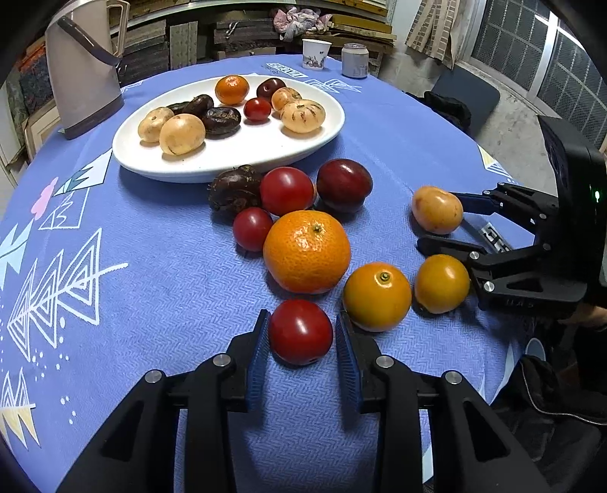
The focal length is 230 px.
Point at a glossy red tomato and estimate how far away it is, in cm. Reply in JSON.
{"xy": [251, 225], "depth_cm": 13.2}
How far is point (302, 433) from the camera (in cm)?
9.3
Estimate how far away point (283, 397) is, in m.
0.103
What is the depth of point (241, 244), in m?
0.136
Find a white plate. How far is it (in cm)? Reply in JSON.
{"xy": [266, 146], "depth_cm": 20.4}
